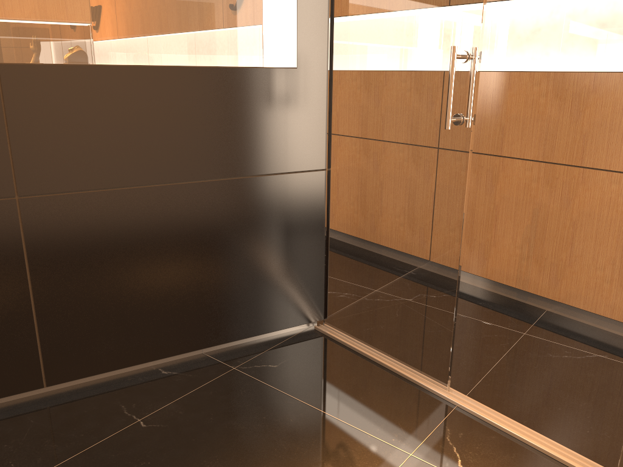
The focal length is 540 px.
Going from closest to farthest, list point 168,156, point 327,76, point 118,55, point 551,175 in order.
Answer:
point 118,55 → point 168,156 → point 327,76 → point 551,175

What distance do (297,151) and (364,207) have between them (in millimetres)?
451

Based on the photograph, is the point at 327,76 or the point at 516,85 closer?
the point at 327,76

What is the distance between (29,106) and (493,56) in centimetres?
261

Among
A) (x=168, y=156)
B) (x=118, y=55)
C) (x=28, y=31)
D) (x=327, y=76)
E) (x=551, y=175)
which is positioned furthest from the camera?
(x=551, y=175)

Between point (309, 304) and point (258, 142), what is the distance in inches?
38.4

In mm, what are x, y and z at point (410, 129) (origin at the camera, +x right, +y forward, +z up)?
(442, 2395, 463)

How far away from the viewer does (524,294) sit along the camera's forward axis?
3.52m

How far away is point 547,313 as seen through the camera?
11.1 ft

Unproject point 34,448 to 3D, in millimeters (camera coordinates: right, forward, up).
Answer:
(-1090, 2122, -846)

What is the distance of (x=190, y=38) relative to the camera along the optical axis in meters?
2.37

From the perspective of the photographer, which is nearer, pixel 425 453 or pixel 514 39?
pixel 425 453

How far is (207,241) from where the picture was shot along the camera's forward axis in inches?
104

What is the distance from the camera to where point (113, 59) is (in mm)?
2235

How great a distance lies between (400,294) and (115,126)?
4.95 ft

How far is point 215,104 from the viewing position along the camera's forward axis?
2.49m

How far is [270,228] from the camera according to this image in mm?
2804

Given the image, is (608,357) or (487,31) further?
(487,31)

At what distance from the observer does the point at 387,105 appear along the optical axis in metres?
2.48

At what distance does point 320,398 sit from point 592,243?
1814 mm

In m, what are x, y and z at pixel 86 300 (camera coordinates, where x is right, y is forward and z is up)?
(-1.01, 2.43, -0.30)

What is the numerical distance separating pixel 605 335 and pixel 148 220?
8.49 ft

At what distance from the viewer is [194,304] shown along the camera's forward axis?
2699 millimetres
